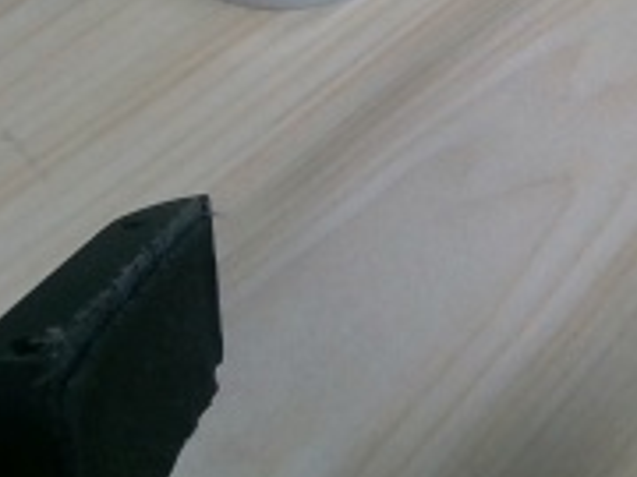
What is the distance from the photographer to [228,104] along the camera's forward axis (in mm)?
181

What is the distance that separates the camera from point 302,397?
0.148 metres

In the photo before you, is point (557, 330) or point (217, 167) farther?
point (217, 167)

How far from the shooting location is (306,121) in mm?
175

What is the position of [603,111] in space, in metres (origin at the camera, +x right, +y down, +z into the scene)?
(0.064, -0.029, 0.165)

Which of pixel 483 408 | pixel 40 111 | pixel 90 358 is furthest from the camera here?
pixel 40 111

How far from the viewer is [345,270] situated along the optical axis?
158mm

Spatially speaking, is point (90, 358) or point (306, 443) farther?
point (306, 443)

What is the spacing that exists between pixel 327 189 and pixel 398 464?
59 millimetres

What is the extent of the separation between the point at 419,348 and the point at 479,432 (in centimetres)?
2.0

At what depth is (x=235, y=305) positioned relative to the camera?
0.521 feet

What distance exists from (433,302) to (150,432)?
8.0cm

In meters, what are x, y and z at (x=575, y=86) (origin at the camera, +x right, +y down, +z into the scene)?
(0.059, -0.035, 0.169)

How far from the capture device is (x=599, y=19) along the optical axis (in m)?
0.176

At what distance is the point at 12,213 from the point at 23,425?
0.381 feet

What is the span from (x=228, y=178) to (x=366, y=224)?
33 millimetres

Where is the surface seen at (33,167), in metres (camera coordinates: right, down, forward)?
(-0.062, -0.016, 0.181)

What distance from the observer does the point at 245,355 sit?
0.154 m

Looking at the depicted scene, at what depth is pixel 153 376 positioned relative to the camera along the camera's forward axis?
0.083 metres

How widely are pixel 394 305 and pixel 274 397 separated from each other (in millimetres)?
29

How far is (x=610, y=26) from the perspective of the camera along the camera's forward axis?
0.573ft

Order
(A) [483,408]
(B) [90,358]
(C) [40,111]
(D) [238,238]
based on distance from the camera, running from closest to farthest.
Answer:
(B) [90,358]
(A) [483,408]
(D) [238,238]
(C) [40,111]

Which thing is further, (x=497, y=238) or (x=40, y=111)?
(x=40, y=111)
